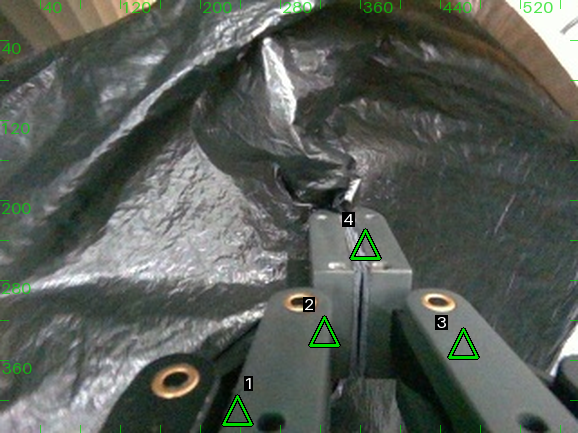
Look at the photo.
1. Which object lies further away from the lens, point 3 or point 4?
point 4
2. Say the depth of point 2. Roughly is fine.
0.06 meters
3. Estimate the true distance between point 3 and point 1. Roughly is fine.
0.04 meters
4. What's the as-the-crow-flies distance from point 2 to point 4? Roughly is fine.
0.03 meters
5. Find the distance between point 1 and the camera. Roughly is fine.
0.05 meters
